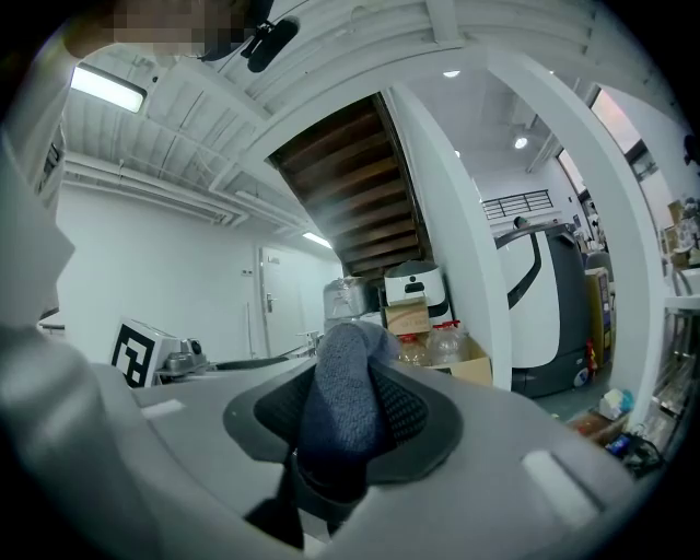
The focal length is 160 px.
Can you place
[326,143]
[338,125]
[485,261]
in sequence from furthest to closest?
[326,143] → [338,125] → [485,261]

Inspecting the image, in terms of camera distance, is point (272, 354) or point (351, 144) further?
point (272, 354)

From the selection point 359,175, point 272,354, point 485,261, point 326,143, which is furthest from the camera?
point 272,354

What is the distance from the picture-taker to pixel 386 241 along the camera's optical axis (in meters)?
2.401

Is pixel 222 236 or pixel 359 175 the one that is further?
pixel 222 236

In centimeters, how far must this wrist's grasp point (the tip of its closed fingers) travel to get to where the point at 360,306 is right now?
160.9

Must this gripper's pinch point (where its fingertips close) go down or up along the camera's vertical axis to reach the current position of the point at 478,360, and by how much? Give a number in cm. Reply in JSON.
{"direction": "down", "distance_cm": 32.5}

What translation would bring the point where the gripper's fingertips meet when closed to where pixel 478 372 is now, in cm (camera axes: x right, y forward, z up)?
(57.9, 43.6, -37.1)

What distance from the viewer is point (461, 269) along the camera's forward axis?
92.3 centimetres

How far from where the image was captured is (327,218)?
2094mm

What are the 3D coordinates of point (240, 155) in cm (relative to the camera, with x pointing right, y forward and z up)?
(-105.1, 124.6, 117.4)

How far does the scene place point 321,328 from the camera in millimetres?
3810

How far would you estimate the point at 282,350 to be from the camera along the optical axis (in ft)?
8.792

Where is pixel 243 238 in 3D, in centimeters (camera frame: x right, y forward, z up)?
(-175.5, 250.3, 61.1)

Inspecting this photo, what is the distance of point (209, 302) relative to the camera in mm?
1849

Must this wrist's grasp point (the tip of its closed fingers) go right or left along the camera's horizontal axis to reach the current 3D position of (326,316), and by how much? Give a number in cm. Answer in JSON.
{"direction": "left", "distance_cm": 21.9}

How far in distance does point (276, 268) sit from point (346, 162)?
7.383 feet

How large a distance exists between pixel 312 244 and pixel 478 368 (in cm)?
408.1

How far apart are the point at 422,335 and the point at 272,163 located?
7.171 feet

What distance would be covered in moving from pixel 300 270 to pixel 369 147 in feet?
9.233

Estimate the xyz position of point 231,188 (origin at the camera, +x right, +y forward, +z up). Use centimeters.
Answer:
(-151.8, 176.4, 113.6)

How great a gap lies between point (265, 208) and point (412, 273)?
2.233m

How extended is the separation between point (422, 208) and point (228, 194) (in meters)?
2.571

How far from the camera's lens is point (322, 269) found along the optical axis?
4369 mm

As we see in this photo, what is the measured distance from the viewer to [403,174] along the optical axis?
1555 mm

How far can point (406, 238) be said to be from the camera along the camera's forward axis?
228.1cm

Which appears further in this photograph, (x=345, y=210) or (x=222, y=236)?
(x=222, y=236)
